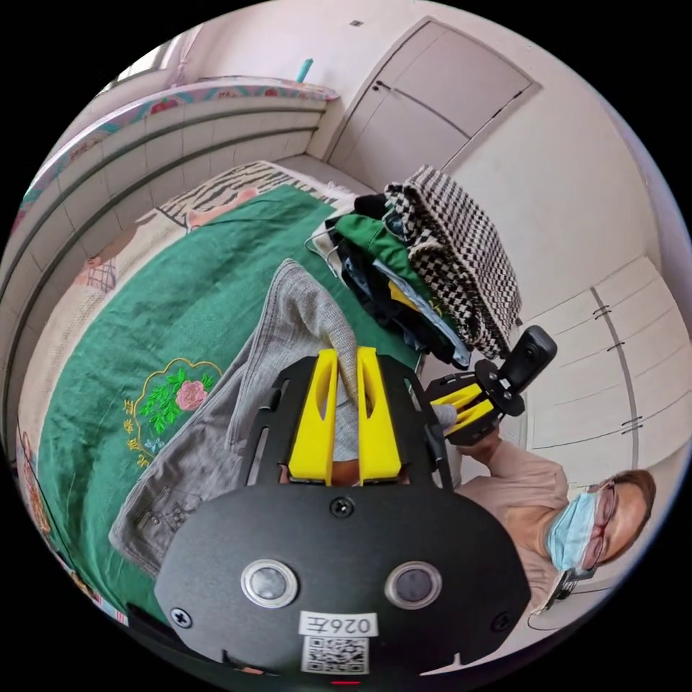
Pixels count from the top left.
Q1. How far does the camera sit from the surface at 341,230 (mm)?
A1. 541 mm.

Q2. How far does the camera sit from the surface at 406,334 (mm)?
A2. 764 mm.

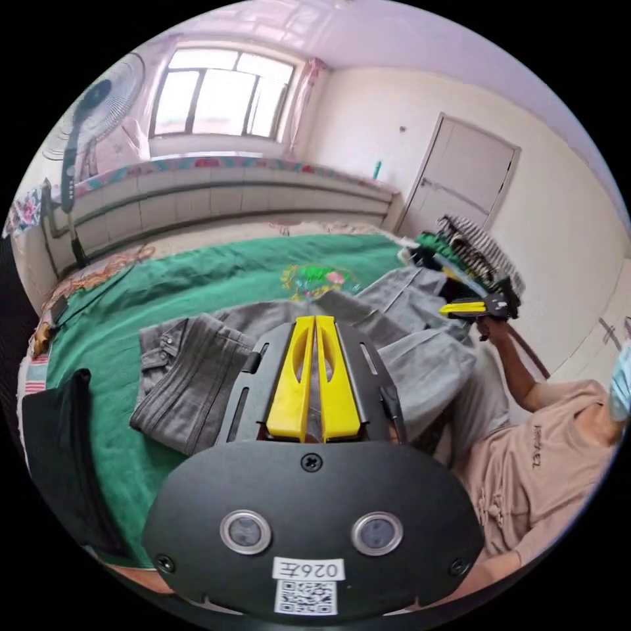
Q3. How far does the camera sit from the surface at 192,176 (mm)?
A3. 940 mm.

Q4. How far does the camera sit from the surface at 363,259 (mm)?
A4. 1014 mm.

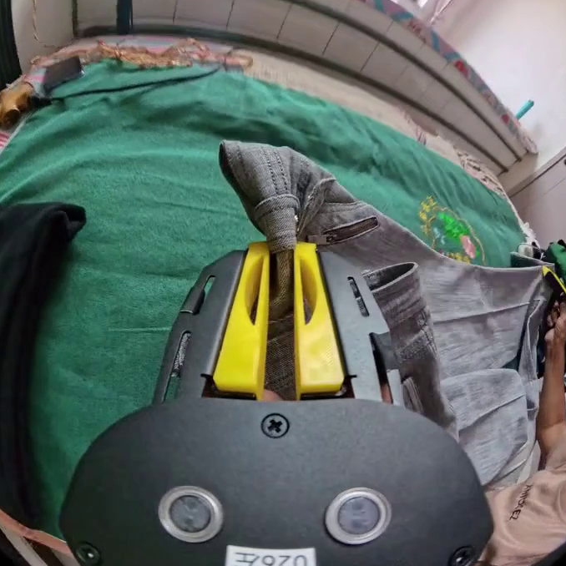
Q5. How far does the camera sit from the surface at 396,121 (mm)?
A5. 735 mm.

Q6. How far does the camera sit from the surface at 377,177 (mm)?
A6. 541 mm.

